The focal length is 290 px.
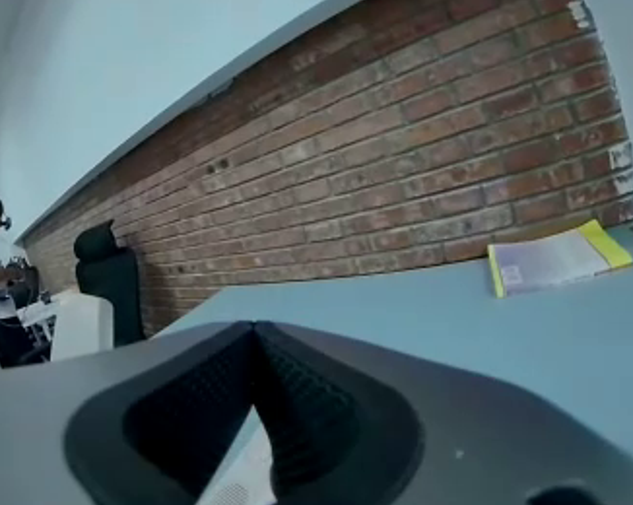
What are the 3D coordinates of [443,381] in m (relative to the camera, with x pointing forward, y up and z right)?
(0.072, -0.032, 0.032)

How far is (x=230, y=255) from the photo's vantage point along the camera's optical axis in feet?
3.457

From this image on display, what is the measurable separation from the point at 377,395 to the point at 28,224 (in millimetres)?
3387

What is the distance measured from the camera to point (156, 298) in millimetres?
1434

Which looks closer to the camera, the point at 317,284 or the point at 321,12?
the point at 321,12

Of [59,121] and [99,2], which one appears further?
[59,121]

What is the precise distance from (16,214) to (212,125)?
3.255 m

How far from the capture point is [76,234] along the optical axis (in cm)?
173.9

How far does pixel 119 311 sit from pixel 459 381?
150.0cm

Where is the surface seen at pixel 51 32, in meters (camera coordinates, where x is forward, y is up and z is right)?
(0.919, 1.193, -1.485)

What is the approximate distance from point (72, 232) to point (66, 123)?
102.5cm

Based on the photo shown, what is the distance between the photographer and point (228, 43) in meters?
0.596

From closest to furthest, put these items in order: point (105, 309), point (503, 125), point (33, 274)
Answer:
point (105, 309), point (503, 125), point (33, 274)

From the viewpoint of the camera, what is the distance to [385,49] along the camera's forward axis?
588mm

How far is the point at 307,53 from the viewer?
25.85 inches

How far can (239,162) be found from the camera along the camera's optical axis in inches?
34.75

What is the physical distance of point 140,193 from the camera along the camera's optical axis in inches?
46.41

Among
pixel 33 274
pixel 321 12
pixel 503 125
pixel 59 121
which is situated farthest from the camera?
pixel 33 274

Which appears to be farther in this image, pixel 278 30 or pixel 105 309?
pixel 278 30

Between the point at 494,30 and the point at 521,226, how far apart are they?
43.6 cm

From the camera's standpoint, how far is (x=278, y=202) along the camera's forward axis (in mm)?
881

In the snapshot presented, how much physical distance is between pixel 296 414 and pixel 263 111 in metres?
0.842

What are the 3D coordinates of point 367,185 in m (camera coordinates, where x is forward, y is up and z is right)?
(0.748, 0.169, 0.136)
